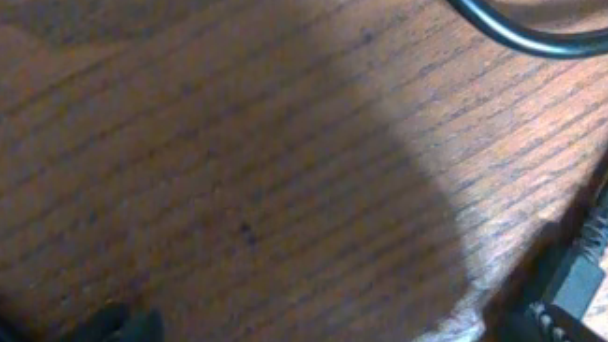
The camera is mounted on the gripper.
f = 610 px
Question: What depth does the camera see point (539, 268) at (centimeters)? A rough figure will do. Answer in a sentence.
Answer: Point (539, 268) sits 11 centimeters from the camera.

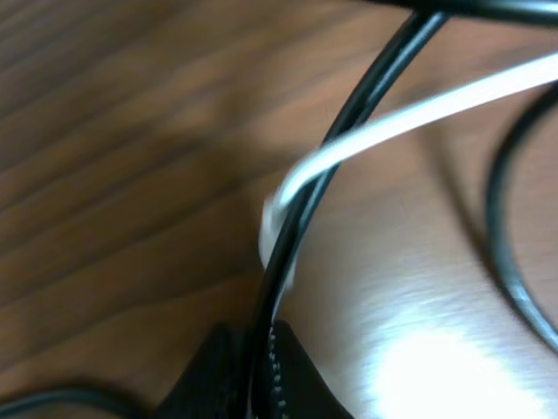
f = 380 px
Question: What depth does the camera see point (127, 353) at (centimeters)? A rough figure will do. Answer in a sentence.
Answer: Point (127, 353) sits 10 centimeters from the camera.

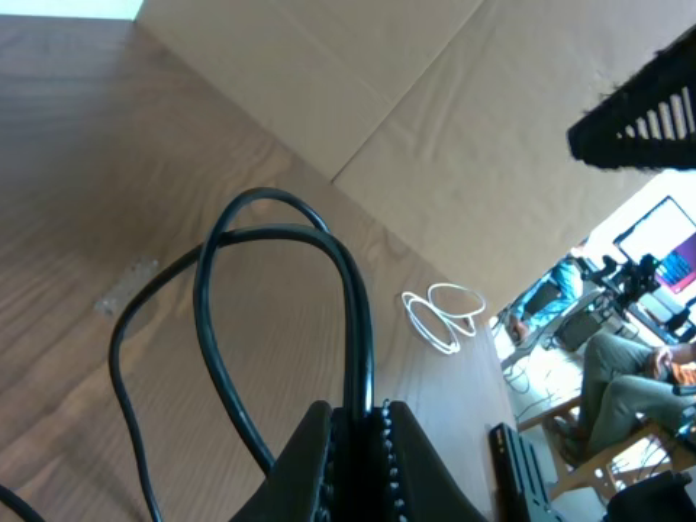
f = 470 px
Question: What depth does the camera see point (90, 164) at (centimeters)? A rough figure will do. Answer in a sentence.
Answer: Point (90, 164) sits 44 centimeters from the camera.

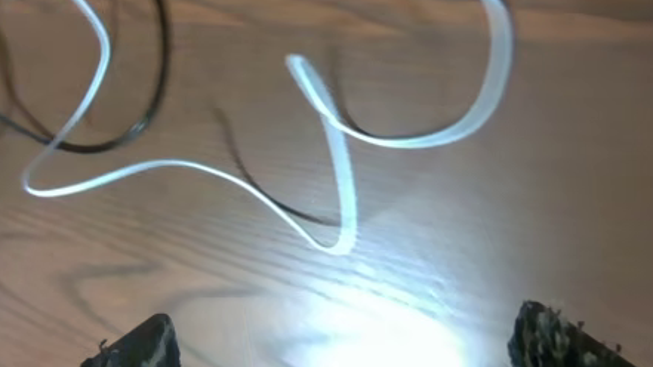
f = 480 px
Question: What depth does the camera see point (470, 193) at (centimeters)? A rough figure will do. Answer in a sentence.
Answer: Point (470, 193) sits 28 centimeters from the camera.

